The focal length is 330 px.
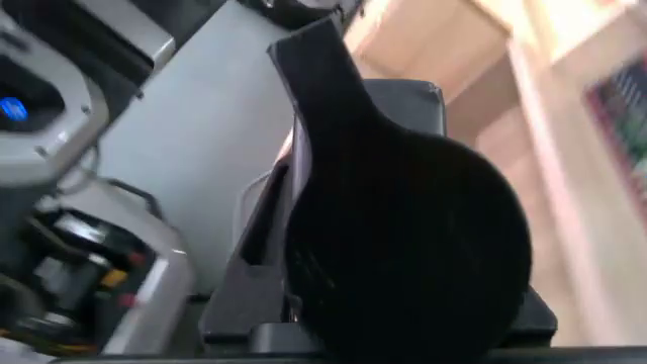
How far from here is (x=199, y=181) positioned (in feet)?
4.20

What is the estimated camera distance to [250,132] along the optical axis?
4.974ft

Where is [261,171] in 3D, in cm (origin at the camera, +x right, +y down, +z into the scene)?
(-26.4, -2.9, 142.1)

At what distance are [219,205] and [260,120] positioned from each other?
51.0 cm

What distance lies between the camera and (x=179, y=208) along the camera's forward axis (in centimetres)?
118.7

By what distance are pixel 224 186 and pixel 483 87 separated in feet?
3.16

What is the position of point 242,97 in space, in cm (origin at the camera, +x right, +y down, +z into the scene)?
(-39.4, -39.2, 161.1)

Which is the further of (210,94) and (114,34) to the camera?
(210,94)

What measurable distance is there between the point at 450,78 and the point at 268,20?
153.8 cm

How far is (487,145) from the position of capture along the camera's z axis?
0.80m

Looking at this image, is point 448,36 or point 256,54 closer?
point 448,36

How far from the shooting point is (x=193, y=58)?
1.61 metres

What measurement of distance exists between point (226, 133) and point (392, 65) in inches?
33.42

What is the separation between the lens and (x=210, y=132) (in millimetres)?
1423

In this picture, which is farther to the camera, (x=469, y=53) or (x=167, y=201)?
(x=167, y=201)

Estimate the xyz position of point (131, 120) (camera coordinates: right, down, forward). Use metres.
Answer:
(-0.744, -0.222, 1.283)

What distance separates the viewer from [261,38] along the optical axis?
191.8 cm

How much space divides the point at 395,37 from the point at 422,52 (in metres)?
0.07

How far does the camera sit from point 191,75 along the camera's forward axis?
1.55m

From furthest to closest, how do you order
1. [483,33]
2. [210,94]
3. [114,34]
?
[210,94] > [483,33] > [114,34]

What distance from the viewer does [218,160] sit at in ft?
4.49

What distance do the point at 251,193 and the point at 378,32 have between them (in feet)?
2.60

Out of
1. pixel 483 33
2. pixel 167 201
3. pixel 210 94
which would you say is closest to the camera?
pixel 483 33
